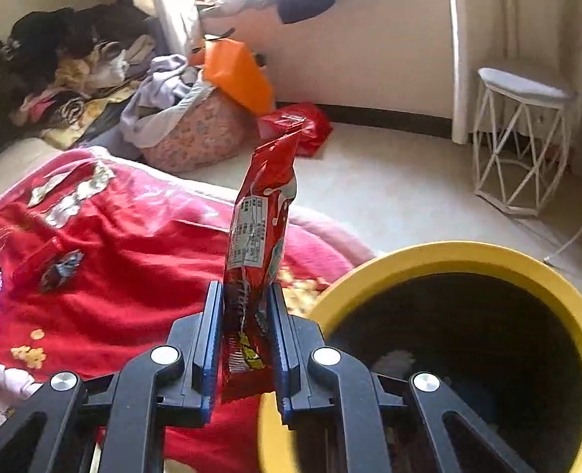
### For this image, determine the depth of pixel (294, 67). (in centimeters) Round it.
148 cm

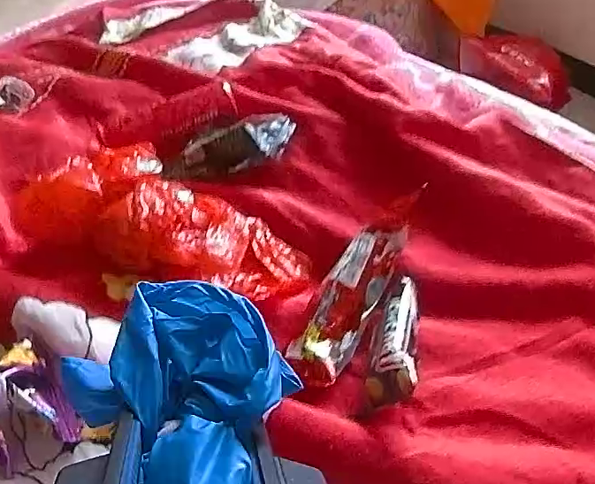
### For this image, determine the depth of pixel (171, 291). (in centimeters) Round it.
13 cm

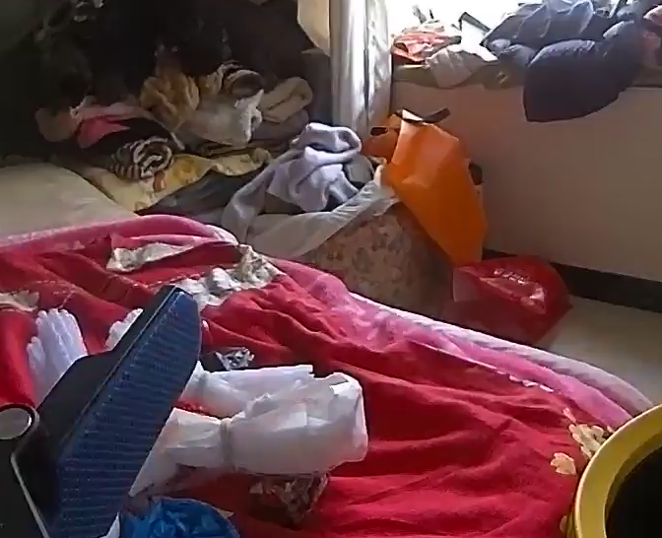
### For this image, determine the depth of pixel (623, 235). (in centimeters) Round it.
157 cm

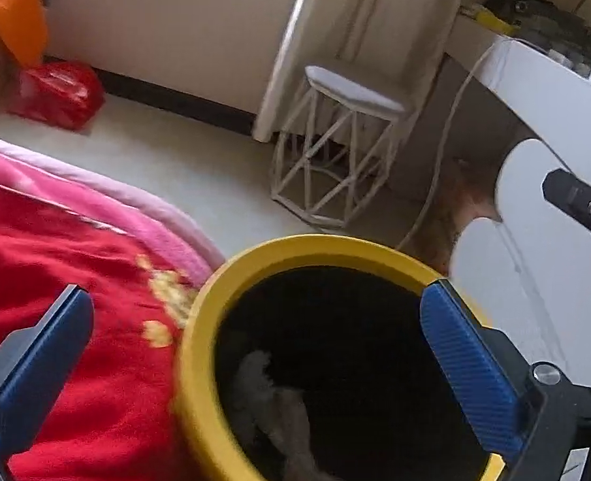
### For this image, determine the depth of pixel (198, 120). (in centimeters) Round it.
152 cm

